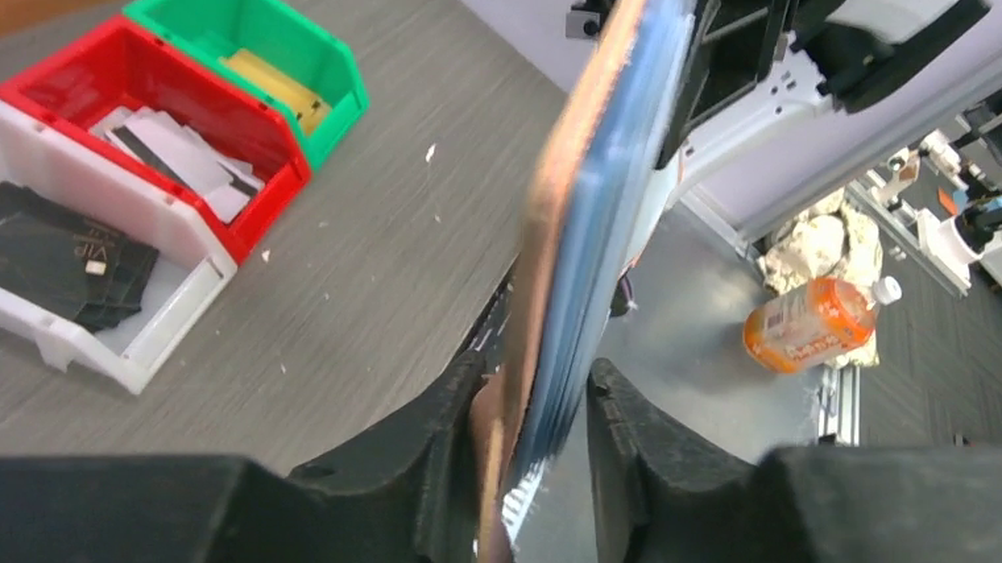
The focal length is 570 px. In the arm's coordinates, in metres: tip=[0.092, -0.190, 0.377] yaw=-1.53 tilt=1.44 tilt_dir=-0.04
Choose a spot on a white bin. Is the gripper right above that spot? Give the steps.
White bin: pixel (32, 157)
Going straight down, the gripper lands at: (283, 536)
Offset right in the image ~ -0.223 m
Offset up in the image ~ 0.223 m
Image right, in the arm's axes = (cos(yaw), sin(yaw)) = (cos(-1.53), sin(-1.53)) = (0.041, -0.999)
Image up, in the arm's axes = (-sin(yaw), cos(yaw)) = (0.999, 0.041)
Move = offset right * image right + offset up * image up = -0.223 * (0.041, -0.999) + 0.223 * (0.999, 0.041) = (0.214, 0.232) m
Goal = tip + move = (0.092, -0.190) + (0.214, 0.232) = (0.306, 0.042) m
Length of the move = sqrt(0.214**2 + 0.232**2) = 0.316 m
Lined up (within 0.02 m)? 0.316 >= 0.02, so no
